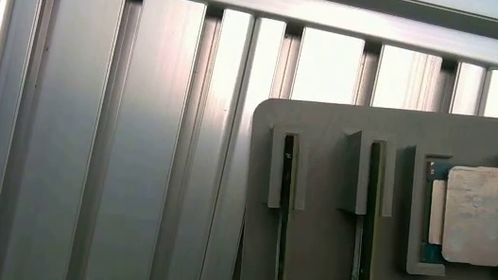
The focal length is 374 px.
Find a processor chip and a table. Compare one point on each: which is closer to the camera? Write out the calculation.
Processor chip: at (489, 215), depth ≈ 16.2 cm
Table: at (99, 177), depth ≈ 18.3 cm
Compare the depths: 16.2 < 18.3
Closer to the camera: processor chip
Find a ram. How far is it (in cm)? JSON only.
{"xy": [282, 235], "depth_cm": 15.9}
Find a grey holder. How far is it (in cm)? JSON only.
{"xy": [326, 273], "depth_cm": 17.4}
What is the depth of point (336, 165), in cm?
17.5
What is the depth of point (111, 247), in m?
0.183
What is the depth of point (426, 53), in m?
0.185
